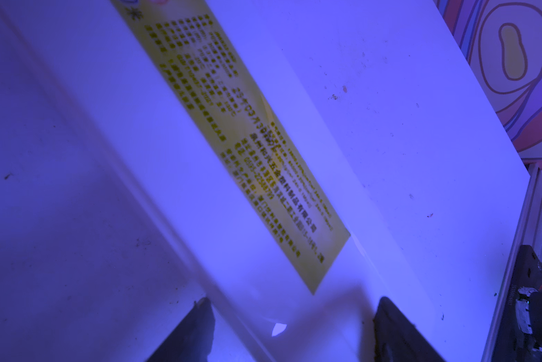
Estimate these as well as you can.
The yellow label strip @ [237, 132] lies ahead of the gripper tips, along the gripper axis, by 22 millimetres.
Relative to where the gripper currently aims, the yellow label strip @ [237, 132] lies 20 millimetres to the left and 63 millimetres up.
